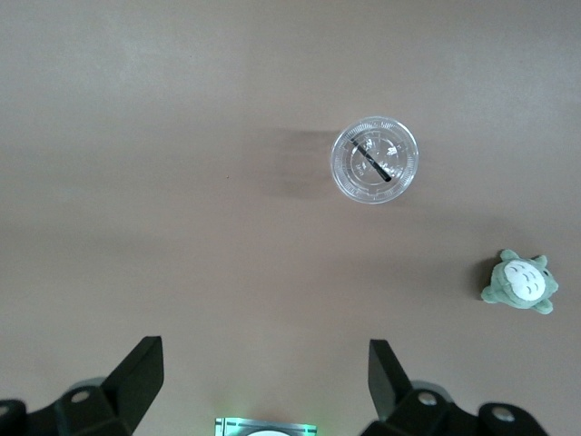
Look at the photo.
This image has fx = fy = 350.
Relative to the camera, the spot at pixel (113, 113) sits at a depth of 0.517 metres.
A string stretched from the spot at pixel (3, 232) to the spot at pixel (229, 136) would measure 0.407 metres.
Between the spot at pixel (6, 174) and the spot at pixel (113, 113), the distance is 0.202 metres.
The image puts the spot at pixel (3, 232) at a depth of 0.569 metres.
Taking depth into account, the spot at pixel (528, 123) and the spot at pixel (486, 414) are 0.552 metres apart.
Of the spot at pixel (6, 174) and the spot at pixel (486, 414), the more remote from the camera is the spot at pixel (6, 174).
Measured from the camera, the spot at pixel (528, 123) is 0.517 metres away.
